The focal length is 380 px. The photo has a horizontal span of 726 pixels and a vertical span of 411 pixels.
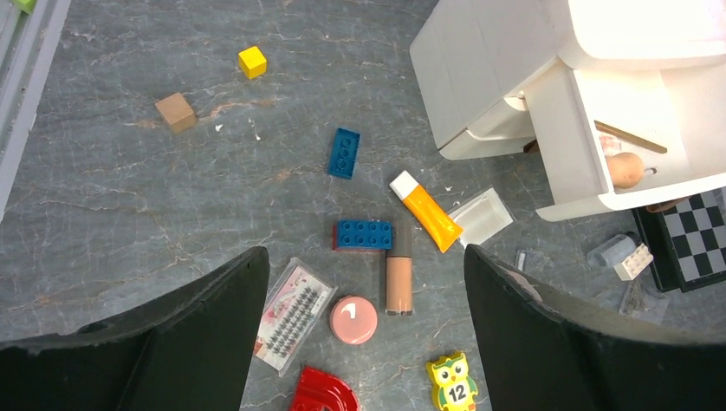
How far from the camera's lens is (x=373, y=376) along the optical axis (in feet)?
1.455

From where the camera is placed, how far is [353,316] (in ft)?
1.434

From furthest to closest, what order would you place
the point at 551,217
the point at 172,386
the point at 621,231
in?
the point at 621,231, the point at 551,217, the point at 172,386

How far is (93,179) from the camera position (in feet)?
1.341

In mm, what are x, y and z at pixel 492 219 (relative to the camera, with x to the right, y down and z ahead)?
(189, 21, 540)

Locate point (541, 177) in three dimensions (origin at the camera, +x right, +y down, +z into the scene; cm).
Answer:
(28.3, -4.5, 58.7)

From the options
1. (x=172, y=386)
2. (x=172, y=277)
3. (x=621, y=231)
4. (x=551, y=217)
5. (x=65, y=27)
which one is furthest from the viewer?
(x=621, y=231)

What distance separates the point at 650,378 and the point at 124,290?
45.2cm

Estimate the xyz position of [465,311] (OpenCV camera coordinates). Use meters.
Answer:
(0.137, 0.142, 0.496)

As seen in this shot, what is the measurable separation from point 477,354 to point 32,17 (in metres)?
0.671

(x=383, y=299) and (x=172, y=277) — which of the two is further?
(x=383, y=299)

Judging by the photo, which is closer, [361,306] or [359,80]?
[361,306]

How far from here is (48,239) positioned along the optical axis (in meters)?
0.384

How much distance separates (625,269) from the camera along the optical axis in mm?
571

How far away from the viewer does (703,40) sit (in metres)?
0.371

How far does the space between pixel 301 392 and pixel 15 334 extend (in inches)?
11.03

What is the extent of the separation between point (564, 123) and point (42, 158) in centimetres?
53.9

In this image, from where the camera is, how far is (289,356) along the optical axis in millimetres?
414

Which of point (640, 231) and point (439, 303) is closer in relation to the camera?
point (439, 303)

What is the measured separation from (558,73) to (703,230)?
0.500 metres

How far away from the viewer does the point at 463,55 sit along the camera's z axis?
44.8 cm

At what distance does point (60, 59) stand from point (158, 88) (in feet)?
0.344

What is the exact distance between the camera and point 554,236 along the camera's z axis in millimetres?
568
